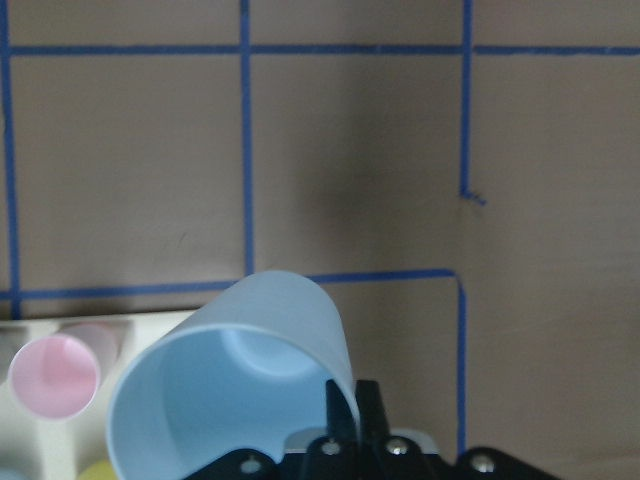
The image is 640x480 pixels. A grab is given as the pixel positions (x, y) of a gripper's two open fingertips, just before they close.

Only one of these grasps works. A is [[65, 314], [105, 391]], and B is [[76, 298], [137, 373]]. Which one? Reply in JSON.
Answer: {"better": "A", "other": "slips"}

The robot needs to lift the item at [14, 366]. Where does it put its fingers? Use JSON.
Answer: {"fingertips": [[56, 319], [115, 385]]}

